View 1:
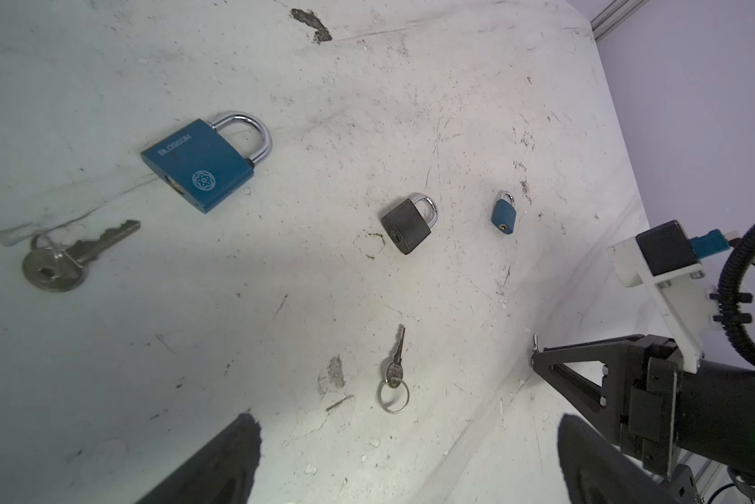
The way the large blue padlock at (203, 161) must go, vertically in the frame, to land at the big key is down.
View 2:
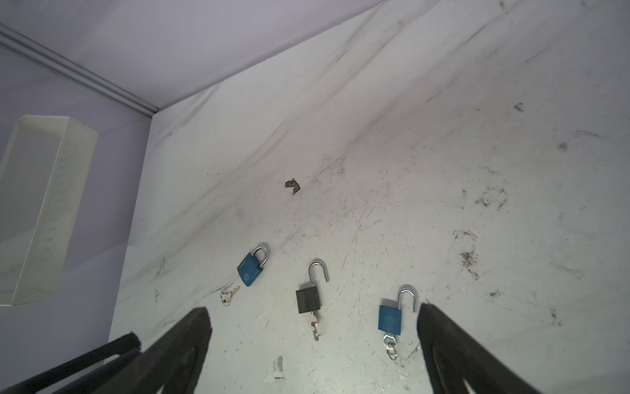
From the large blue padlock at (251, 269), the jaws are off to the right as seen in the photo.
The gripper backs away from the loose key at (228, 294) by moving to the right.
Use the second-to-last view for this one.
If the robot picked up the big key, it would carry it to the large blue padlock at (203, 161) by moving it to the right in the frame.
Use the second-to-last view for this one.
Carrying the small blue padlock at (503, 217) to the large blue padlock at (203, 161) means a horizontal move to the left in the frame.
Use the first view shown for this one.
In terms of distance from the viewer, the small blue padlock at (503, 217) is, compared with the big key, farther.
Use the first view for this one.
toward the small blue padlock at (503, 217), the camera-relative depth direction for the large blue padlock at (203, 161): farther
